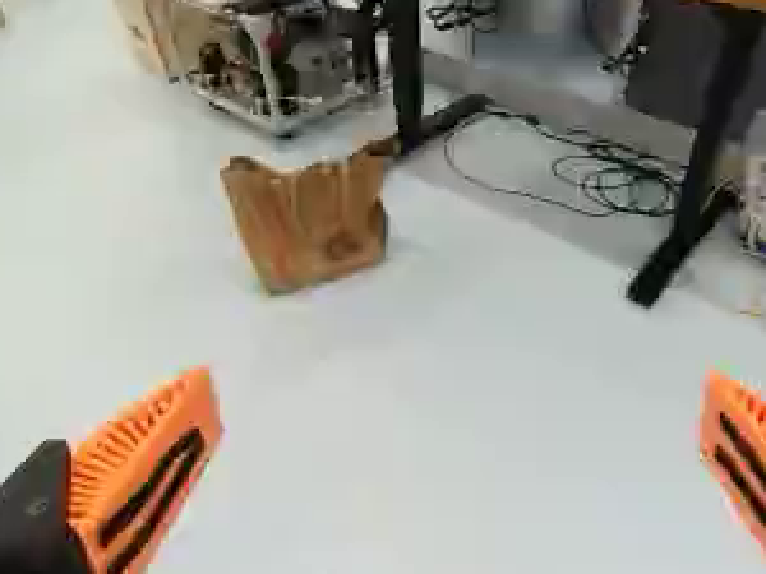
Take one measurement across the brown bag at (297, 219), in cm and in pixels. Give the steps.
True span ~ 32.4 cm
Edge pixels: (236, 227), (383, 210)
Apparent span = sqrt((383 - 236)**2 + (227 - 210)**2) = 148 px
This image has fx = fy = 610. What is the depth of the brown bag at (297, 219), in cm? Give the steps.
Distance from the camera = focal length * true span / apparent span = 610 * 32.4 / 148 = 133.5 cm
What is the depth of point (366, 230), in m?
1.41
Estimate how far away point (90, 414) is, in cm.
115.1
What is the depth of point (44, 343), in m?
1.28
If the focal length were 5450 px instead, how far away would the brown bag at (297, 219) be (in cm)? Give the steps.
Distance from the camera = focal length * true span / apparent span = 5450 * 32.4 / 148 = 1193.1 cm
